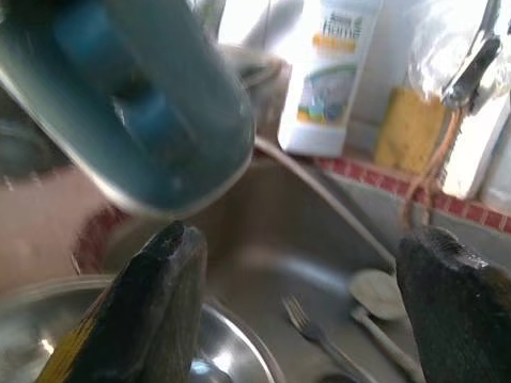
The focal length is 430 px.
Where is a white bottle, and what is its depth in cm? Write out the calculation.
Position in the image: (343, 3)
Endpoints: (298, 52), (361, 69)
Size in pixels = √((361 − 298)² + (69 − 52)²) = 65 px
True size ≈ 7.1 cm
Depth = focal length × true size / size in pixels = 430 × 7.1 / 65 = 47.0 cm
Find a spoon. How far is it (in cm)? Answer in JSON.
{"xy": [373, 288], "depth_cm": 50.9}
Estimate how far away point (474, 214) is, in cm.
47.2
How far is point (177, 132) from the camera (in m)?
0.144
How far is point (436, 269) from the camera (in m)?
0.083
